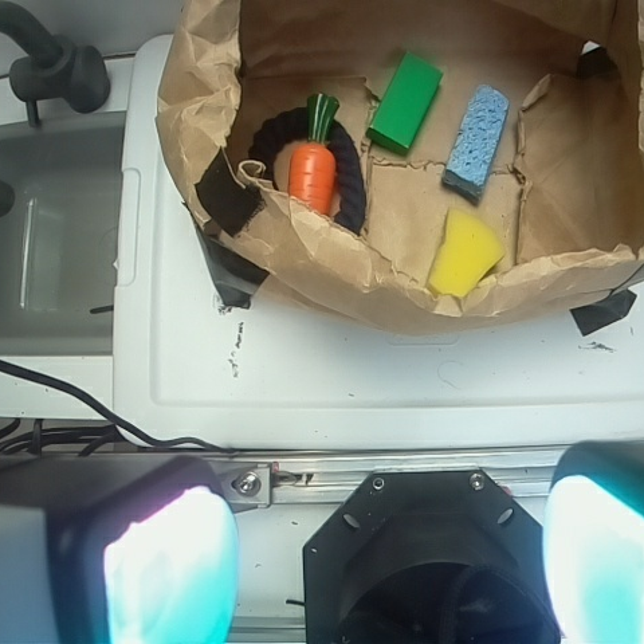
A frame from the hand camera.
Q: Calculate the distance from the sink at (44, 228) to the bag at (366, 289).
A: 358 mm
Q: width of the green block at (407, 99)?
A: 30 mm
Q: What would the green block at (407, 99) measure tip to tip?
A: 64 mm
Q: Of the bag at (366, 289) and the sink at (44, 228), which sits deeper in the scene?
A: The sink
